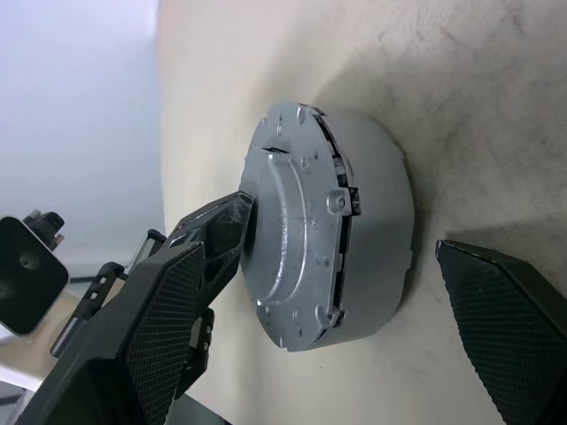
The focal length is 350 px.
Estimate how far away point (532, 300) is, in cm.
6.4
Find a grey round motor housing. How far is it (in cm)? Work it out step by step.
Location: (325, 260)
Endpoints: (324, 112), (329, 343)
Size in the image = √((329 - 324)² + (343 - 112)²) = 231 px
Real size ≈ 6.3 cm
Depth = focal length · real size / size in the image = 350 · 6.3 / 231 = 9.5 cm
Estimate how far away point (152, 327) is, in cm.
6.6
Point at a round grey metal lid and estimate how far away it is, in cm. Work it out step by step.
Location: (292, 260)
Endpoints: (294, 103), (297, 350)
Size in the image = √((297 - 294)² + (350 - 103)²) = 247 px
Real size ≈ 7.3 cm
Depth = focal length · real size / size in the image = 350 · 7.3 / 247 = 10.3 cm
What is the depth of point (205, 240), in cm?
14.1
